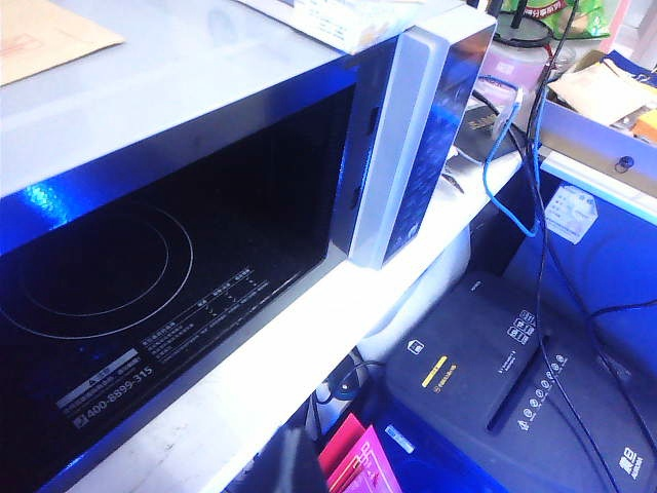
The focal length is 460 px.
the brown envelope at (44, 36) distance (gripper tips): 9.5in
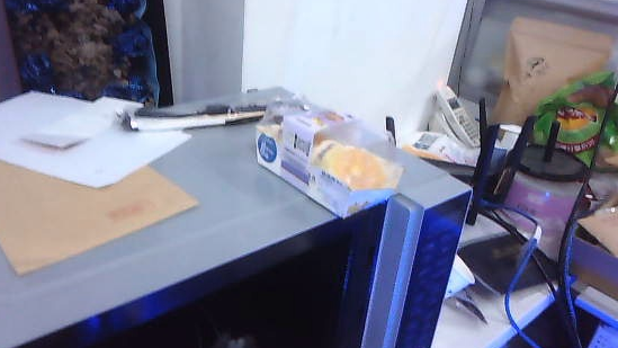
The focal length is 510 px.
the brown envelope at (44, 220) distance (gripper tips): 13.7in
